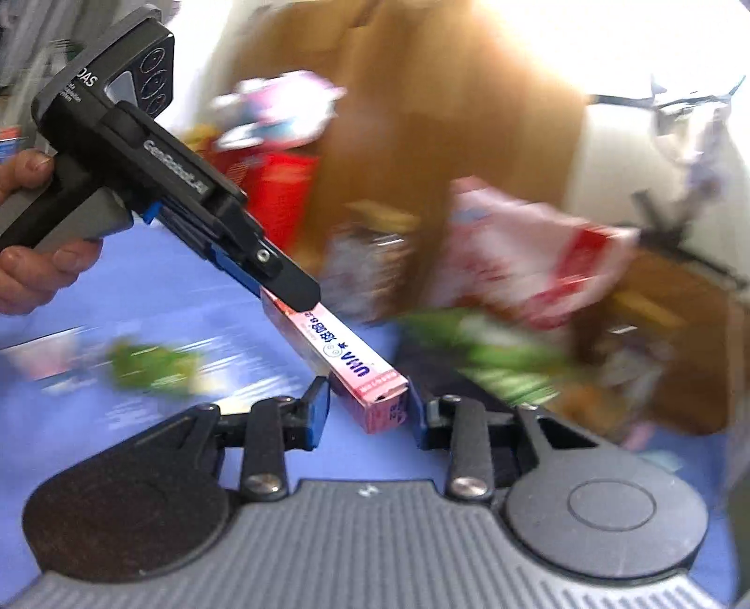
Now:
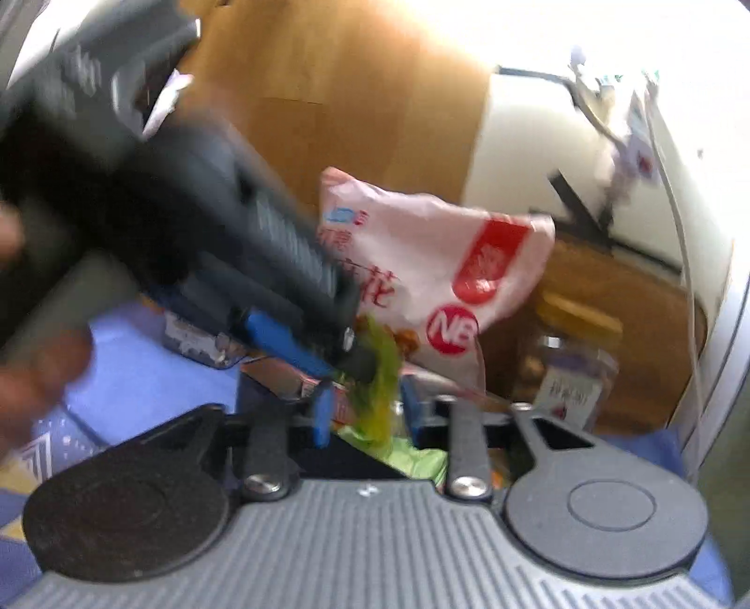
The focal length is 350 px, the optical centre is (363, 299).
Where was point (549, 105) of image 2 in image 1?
[635, 130]
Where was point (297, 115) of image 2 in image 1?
[432, 130]
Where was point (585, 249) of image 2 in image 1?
[660, 257]
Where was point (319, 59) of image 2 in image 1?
[447, 82]
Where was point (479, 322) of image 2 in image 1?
[568, 306]
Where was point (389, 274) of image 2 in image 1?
[501, 265]
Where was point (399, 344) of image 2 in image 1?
[504, 318]
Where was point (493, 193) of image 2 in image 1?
[594, 205]
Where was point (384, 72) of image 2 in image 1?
[501, 97]
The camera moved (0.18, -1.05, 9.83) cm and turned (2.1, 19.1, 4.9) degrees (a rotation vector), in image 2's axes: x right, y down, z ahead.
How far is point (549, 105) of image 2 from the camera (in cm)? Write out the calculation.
In image 1: (635, 130)
Lens distortion: too large to triangulate
Estimated depth ≈ 30.9 cm
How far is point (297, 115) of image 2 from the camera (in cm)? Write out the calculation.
In image 1: (432, 130)
Lens distortion: too large to triangulate
Estimated depth ≈ 36.1 cm
